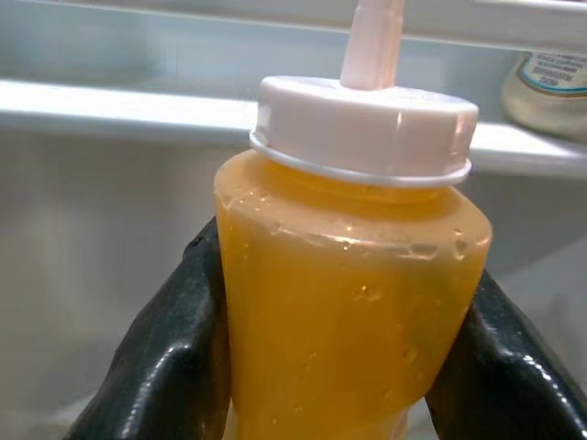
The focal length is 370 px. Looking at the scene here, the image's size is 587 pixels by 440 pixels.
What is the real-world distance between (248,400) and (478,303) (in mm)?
44

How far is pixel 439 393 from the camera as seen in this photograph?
67 millimetres

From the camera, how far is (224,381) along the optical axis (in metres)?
0.067

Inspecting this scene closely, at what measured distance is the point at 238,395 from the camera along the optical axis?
0.226 feet

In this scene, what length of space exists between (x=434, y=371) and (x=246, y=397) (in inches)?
1.33

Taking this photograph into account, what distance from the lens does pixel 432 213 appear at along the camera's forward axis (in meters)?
0.060

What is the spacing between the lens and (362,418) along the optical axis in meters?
0.063

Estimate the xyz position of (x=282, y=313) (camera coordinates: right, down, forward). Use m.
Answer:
(-0.002, 0.015, 0.057)

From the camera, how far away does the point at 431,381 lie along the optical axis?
6.6cm

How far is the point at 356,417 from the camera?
63 millimetres

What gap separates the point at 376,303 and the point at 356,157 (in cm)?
2.2

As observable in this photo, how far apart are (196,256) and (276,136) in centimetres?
2.7

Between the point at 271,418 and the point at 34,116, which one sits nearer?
the point at 271,418

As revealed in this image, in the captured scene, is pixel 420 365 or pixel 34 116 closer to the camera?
pixel 420 365

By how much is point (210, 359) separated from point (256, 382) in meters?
0.011

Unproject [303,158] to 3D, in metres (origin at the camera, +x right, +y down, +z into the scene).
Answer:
(0.001, -0.009, 0.057)

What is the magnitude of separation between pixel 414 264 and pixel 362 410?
0.092ft

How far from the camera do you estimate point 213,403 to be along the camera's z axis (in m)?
0.063

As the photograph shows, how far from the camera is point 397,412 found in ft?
0.213

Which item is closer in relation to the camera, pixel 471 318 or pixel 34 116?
pixel 471 318

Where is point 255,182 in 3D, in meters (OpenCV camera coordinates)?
(-0.006, -0.005, 0.061)
